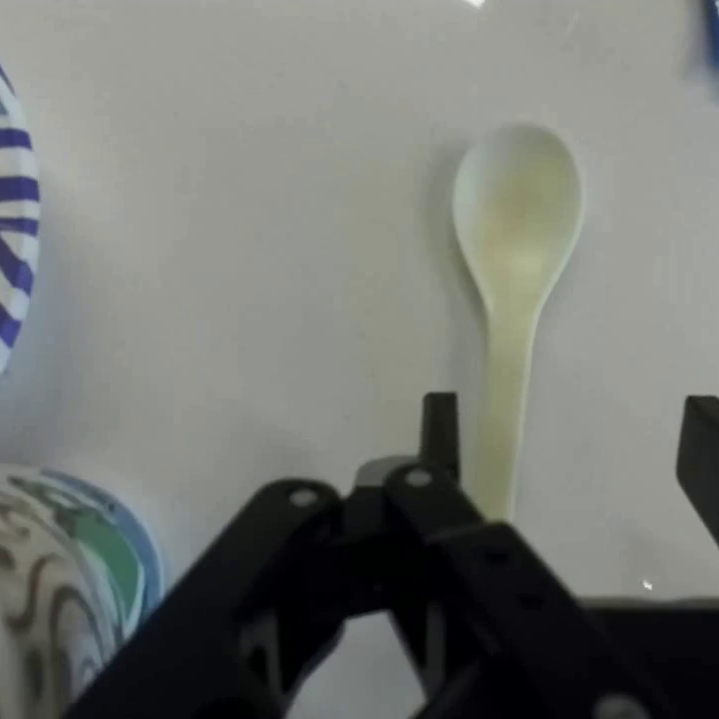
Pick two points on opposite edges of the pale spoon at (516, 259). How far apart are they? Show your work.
Real span ≈ 9.4 cm
Edge pixels: (516, 126), (516, 457)
Apparent span = 457 - 126 = 331 px
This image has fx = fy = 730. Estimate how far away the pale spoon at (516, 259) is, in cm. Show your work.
Distance = focal length · real span / apparent span = 730 · 9.4 / 331 = 20.7 cm
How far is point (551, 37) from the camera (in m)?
0.214
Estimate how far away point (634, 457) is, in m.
0.207
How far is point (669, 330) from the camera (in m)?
0.211
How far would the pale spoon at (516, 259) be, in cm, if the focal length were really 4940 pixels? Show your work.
Distance = focal length · real span / apparent span = 4940 · 9.4 / 331 = 140.3 cm
